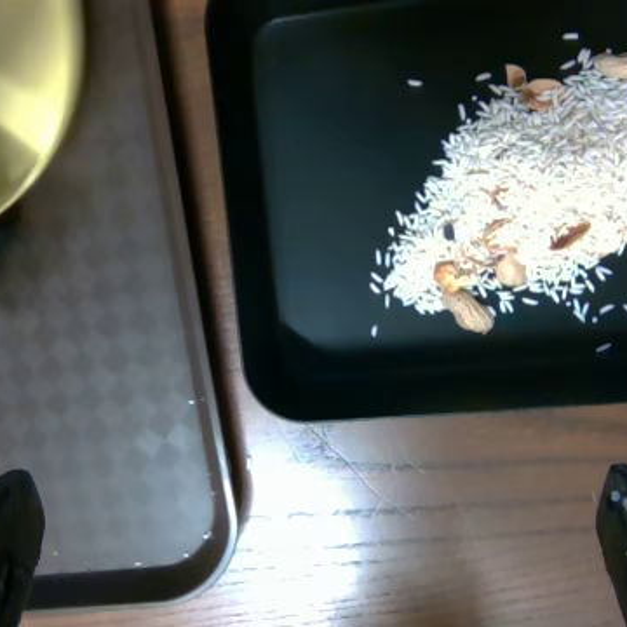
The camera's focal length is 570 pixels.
### Please estimate the fingertips' distance from the black tray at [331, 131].
A) 41.3 cm
B) 20.1 cm
B

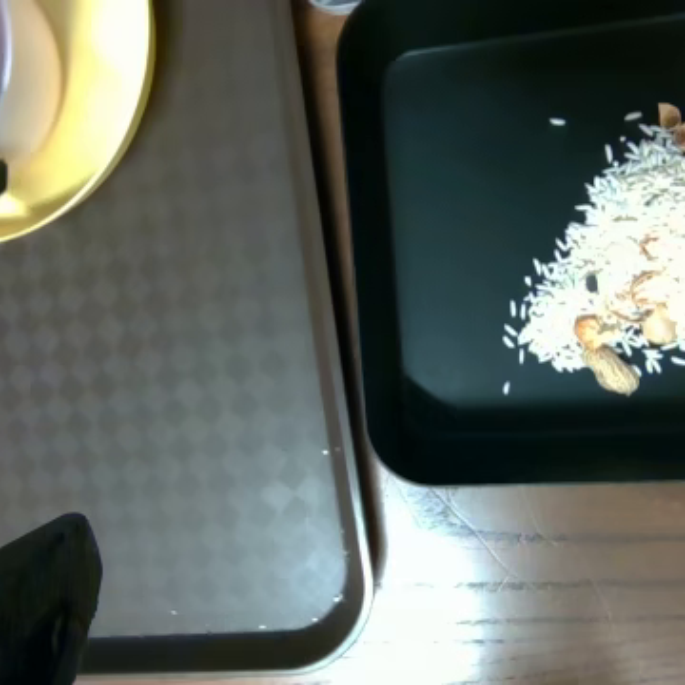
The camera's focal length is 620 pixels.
### Please estimate the fingertips' distance from the black tray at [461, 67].
A) 22.3 cm
B) 10.9 cm
A

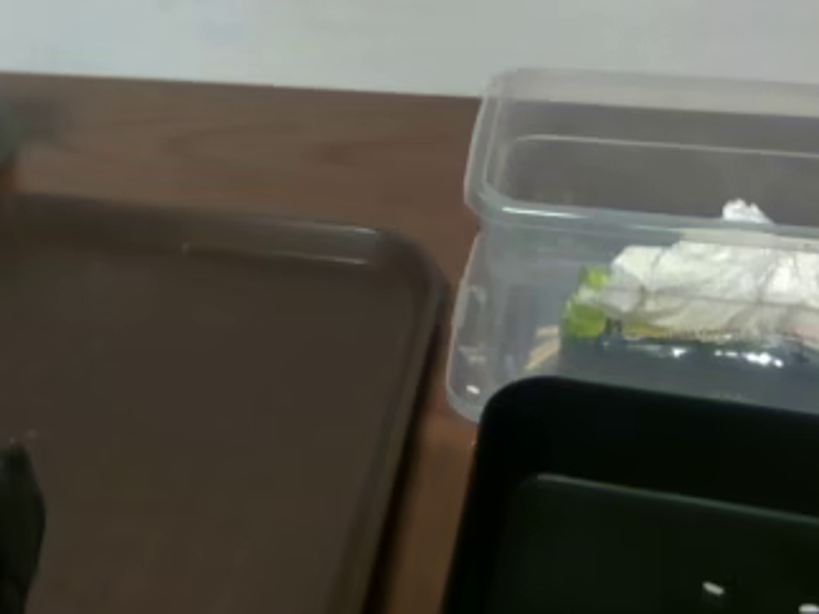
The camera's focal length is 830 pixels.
### Please estimate the fingertips' distance from the black tray at [652, 496].
A) 23.2 cm
B) 40.4 cm
C) 13.4 cm
A

